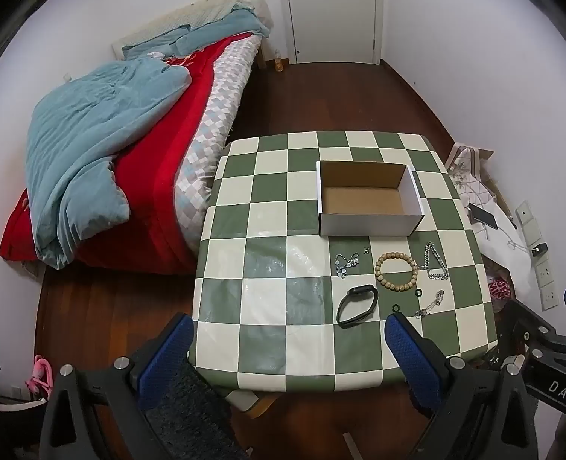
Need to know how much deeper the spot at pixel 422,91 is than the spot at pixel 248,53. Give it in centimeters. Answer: roughly 16.8 centimetres
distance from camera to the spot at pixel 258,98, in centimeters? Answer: roughly 157.8 centimetres
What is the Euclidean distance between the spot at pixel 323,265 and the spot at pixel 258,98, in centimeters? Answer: roughly 163.2 centimetres
